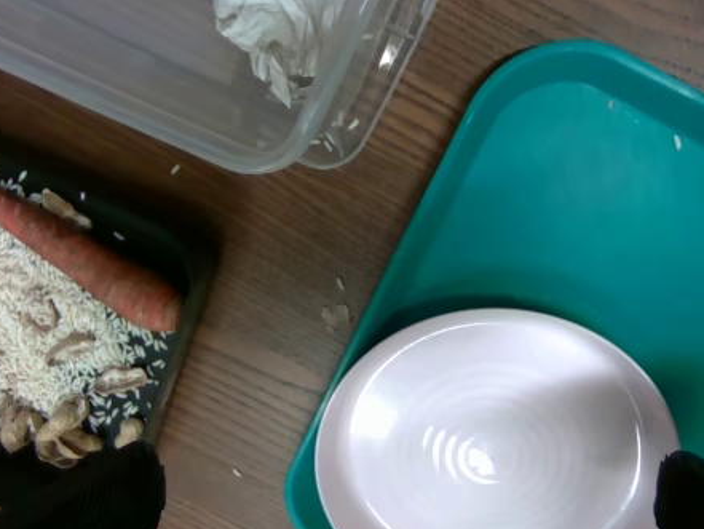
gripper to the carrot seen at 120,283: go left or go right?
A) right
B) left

B) left

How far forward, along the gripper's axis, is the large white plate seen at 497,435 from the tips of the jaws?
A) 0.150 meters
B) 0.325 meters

A) 0.150 meters

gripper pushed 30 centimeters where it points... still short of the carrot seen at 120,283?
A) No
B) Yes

A) No

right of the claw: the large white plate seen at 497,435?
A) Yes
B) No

A) Yes

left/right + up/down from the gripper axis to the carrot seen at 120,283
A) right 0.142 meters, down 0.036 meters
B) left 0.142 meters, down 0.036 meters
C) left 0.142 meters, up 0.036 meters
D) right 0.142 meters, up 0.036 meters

B) left 0.142 meters, down 0.036 meters

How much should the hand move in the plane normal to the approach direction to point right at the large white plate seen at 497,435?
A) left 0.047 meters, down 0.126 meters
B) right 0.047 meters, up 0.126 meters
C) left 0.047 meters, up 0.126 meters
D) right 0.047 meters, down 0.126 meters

D) right 0.047 meters, down 0.126 meters

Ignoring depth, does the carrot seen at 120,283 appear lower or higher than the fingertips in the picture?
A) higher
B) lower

A) higher

